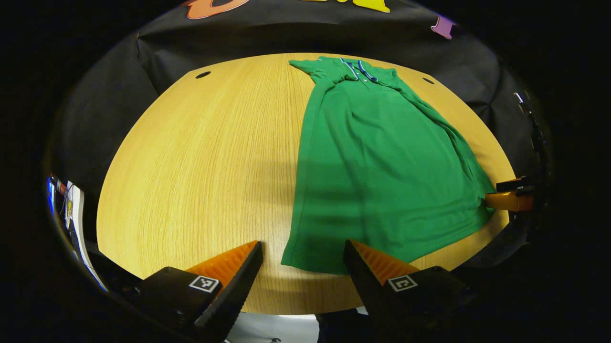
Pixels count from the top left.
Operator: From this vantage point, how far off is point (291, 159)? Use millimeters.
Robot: Point (291, 159) sits about 162 mm away.
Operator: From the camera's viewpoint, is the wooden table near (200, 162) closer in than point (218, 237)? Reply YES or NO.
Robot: NO.
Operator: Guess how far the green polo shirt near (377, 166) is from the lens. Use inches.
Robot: Its depth is about 6.1 in.
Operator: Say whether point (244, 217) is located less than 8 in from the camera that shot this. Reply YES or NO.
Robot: YES.
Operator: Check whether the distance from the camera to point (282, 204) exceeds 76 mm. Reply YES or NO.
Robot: YES.
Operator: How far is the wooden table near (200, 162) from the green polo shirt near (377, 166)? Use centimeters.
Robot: They're about 20.7 cm apart.
